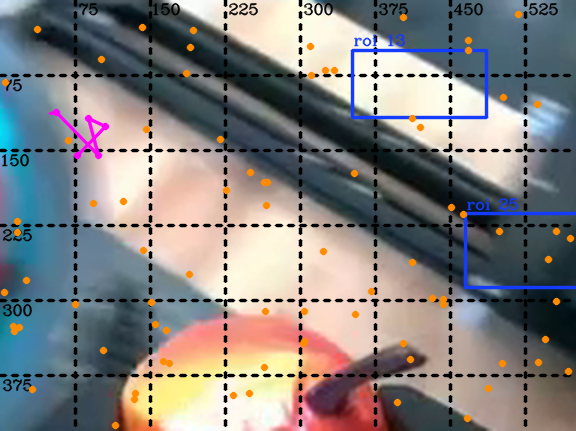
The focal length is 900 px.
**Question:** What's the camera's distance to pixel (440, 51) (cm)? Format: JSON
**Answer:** {"answer_cm": 207.6}

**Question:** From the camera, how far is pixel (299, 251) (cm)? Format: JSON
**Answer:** {"answer_cm": 51.5}

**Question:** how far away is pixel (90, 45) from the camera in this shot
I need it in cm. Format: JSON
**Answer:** {"answer_cm": 55.7}

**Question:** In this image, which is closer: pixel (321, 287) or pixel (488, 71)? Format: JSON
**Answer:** {"answer": "pixel (321, 287)"}

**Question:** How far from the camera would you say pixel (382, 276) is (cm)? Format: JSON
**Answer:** {"answer_cm": 52.1}

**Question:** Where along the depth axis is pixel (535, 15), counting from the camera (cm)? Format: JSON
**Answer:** {"answer_cm": 232.0}

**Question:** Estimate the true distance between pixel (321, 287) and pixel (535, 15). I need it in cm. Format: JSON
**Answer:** {"answer_cm": 197.4}

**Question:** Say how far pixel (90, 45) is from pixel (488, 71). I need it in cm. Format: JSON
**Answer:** {"answer_cm": 164.2}

